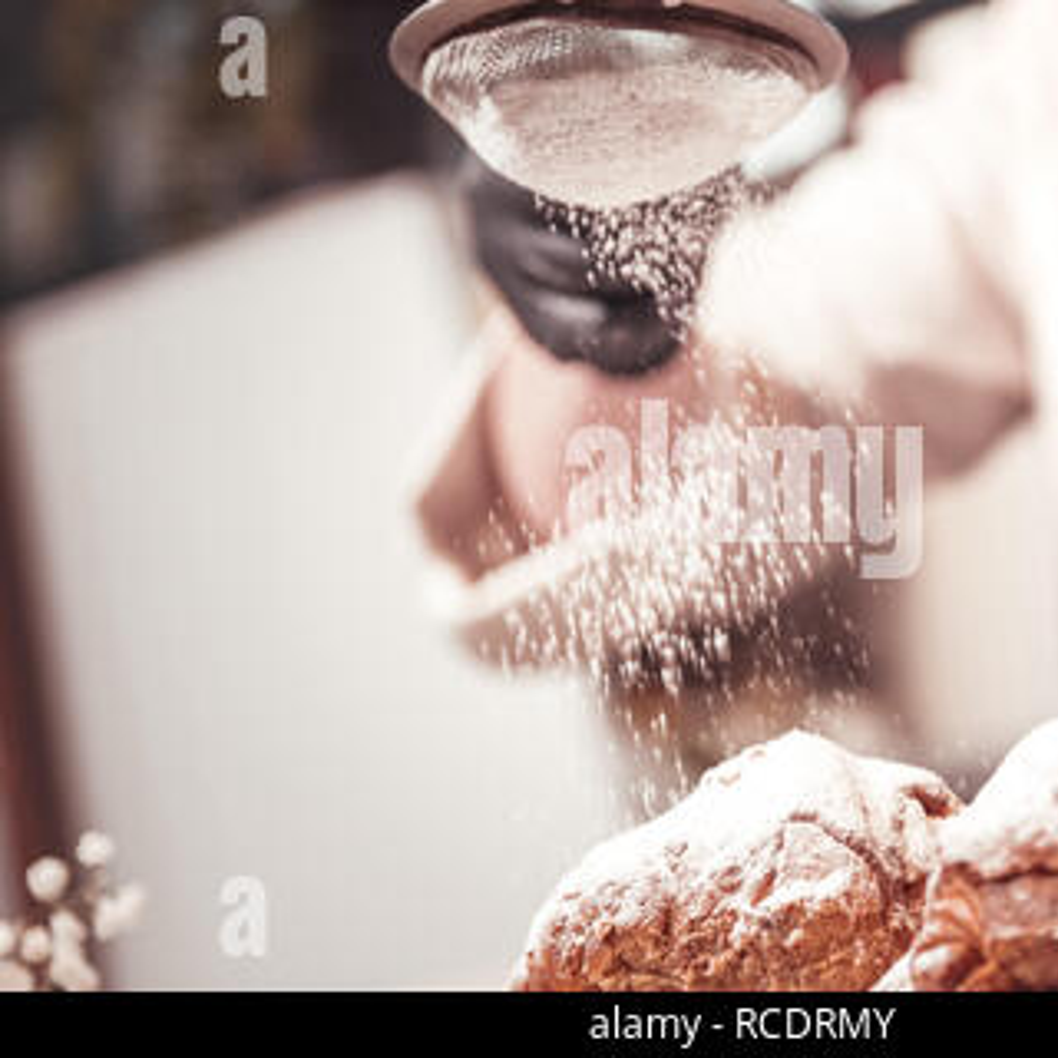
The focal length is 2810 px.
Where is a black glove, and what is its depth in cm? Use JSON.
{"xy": [560, 282], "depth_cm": 88.3}
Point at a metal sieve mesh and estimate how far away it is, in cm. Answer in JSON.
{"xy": [613, 100], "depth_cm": 71.7}
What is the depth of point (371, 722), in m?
1.02
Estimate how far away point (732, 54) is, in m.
0.70
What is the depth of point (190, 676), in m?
1.06
